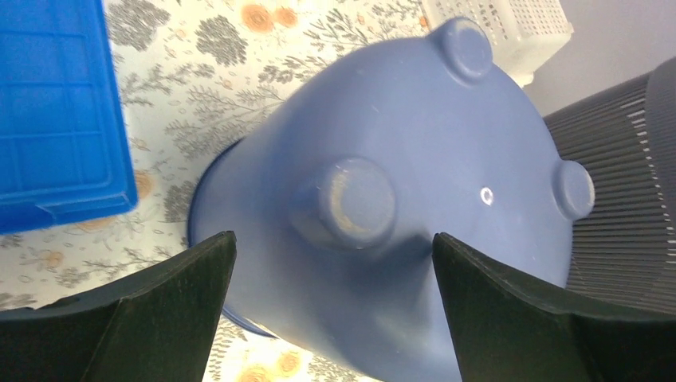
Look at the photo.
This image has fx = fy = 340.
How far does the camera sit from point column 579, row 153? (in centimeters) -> 30.4
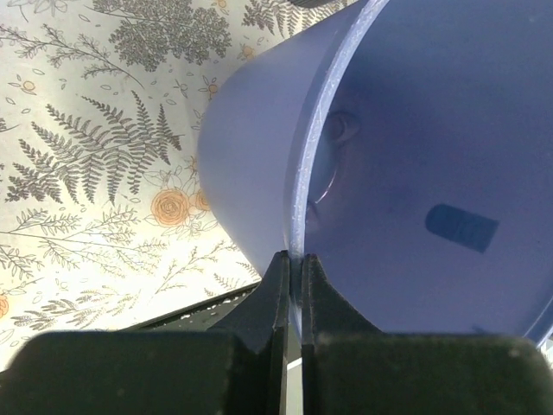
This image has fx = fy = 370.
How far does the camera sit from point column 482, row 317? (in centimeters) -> 25.9
